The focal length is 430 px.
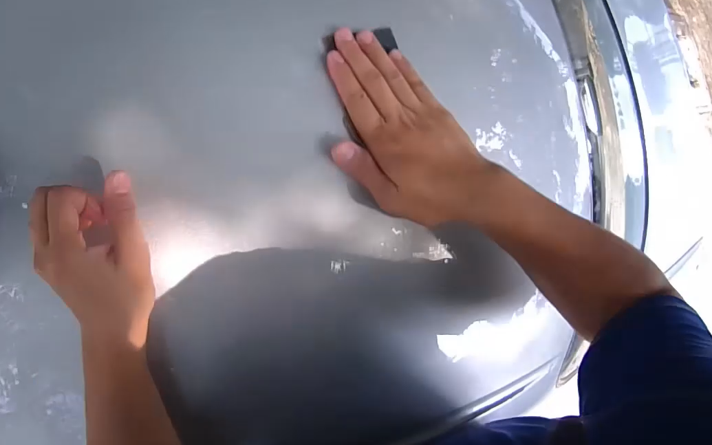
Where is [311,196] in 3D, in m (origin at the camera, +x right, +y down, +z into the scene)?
(-0.037, -0.022, 0.352)

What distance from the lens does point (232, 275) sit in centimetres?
34.1

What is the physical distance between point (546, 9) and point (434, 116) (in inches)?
10.58

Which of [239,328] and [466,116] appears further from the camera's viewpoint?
[466,116]

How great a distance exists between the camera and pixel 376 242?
1.220ft

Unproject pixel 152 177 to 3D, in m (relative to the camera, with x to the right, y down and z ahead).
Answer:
(-0.168, -0.035, 0.324)

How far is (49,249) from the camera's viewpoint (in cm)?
23.3

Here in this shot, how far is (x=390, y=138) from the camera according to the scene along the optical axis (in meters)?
0.342

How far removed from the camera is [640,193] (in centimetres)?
88.7

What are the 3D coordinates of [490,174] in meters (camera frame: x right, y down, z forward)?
(0.109, -0.035, 0.327)

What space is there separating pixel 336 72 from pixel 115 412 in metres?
0.340

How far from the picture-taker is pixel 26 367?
147.1cm

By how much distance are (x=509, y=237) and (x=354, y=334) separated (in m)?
0.157

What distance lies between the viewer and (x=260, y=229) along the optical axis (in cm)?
34.3

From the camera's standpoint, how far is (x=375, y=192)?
346 millimetres

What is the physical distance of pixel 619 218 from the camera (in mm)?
855

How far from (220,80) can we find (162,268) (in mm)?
167

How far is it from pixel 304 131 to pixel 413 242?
0.142m

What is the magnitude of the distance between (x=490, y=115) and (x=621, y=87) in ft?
2.233
